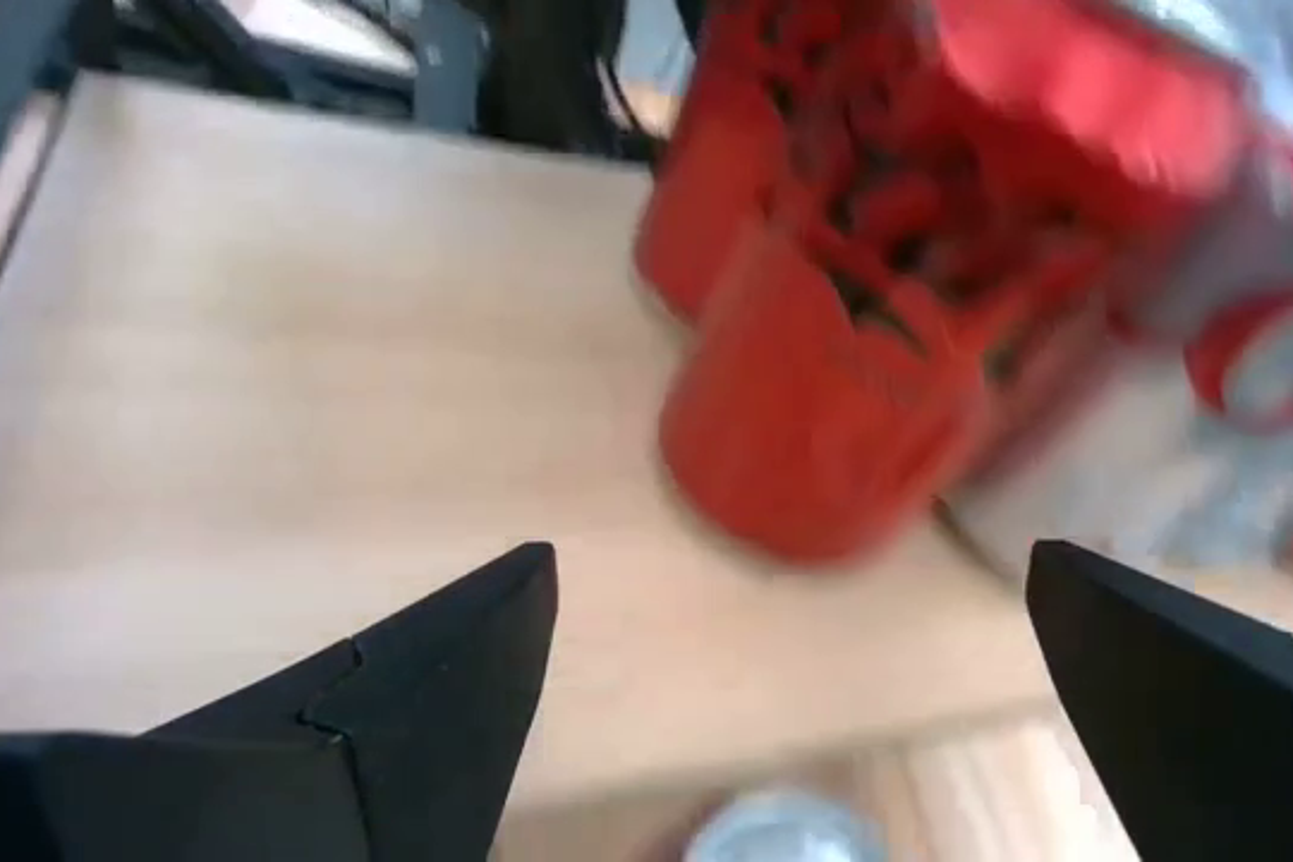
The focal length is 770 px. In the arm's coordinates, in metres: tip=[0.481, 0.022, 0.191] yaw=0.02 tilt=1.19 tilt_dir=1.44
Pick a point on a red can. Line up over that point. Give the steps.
Red can: at (1018, 142)
Going straight down, the gripper lands at: (691, 717)
Offset right in the image ≈ 0.012 m
Offset up in the image ≈ 0.038 m
Image right, in the arm's axes = (cos(yaw), sin(yaw)) = (cos(0.02), sin(0.02)) = (1.000, 0.020)
Image up, in the arm's axes = (-sin(yaw), cos(yaw)) = (-0.020, 1.000)
Move = offset right × image right + offset up × image up = 0.012 × (1.000, 0.020) + 0.038 × (-0.020, 1.000) = (0.011, 0.038) m
New position = tip + move = (0.481, 0.022) + (0.011, 0.038) = (0.492, 0.060) m
Length of the move = √(0.011² + 0.038²) = 0.040 m
Lined up before moving (within 0.02 m)? 0.040 ≥ 0.02, so no
